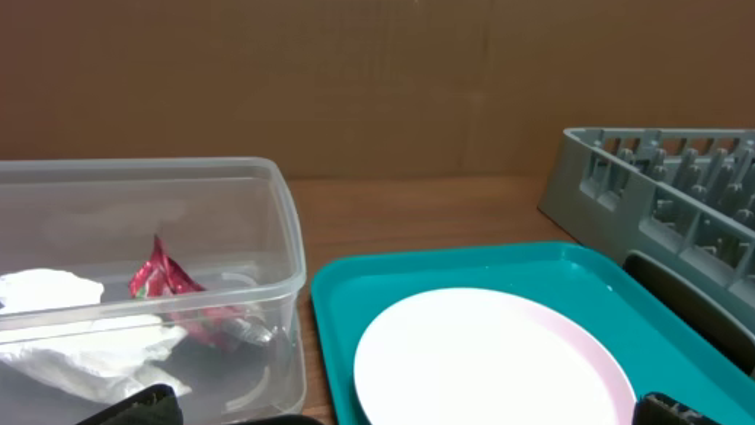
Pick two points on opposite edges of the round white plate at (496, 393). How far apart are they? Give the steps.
Actual span ≈ 18.0 cm
Opposite edges: (358, 395), (633, 395)
Apparent span = 633 - 358 = 275 px
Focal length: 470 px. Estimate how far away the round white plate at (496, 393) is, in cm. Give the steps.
Distance = focal length · actual span / apparent span = 470 · 18.0 / 275 = 30.8 cm
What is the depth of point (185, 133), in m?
0.543
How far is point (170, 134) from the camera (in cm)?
54.0
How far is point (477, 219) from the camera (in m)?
0.570
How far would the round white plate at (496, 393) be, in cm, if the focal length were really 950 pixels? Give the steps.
Distance = focal length · actual span / apparent span = 950 · 18.0 / 275 = 62.2 cm
